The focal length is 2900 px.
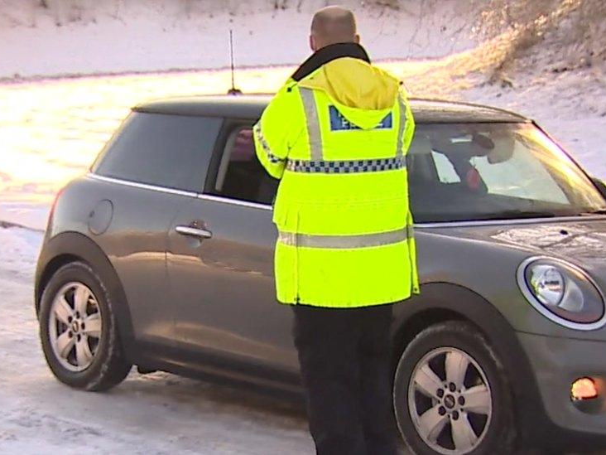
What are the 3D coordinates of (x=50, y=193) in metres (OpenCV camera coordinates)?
(-2.71, -0.37, 31.25)

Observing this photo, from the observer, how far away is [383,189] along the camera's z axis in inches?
372

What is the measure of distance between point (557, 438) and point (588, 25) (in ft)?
83.2

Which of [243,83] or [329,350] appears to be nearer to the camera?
[329,350]

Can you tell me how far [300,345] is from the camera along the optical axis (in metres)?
9.61

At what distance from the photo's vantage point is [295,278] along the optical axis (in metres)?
9.41

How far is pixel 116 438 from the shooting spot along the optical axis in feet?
40.2

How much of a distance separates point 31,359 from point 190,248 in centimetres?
300

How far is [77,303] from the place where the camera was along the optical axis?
46.1ft

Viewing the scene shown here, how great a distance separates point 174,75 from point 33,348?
55.7 metres

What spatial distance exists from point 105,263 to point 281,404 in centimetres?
106

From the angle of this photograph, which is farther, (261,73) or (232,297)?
(261,73)

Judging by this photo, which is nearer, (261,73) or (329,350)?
(329,350)

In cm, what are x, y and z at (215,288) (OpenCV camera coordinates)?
(-38, 26, 1247)

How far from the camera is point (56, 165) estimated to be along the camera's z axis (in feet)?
121

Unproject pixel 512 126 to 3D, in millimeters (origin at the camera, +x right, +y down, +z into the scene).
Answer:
(965, -466, 13386)

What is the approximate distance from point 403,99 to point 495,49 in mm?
28937

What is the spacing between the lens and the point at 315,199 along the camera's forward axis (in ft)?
30.6

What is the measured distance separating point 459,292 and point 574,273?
1.64 feet

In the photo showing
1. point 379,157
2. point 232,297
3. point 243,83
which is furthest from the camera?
point 243,83

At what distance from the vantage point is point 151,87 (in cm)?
6192

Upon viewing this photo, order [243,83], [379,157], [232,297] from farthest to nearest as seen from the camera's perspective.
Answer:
[243,83] → [232,297] → [379,157]

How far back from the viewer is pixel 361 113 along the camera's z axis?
9390 millimetres
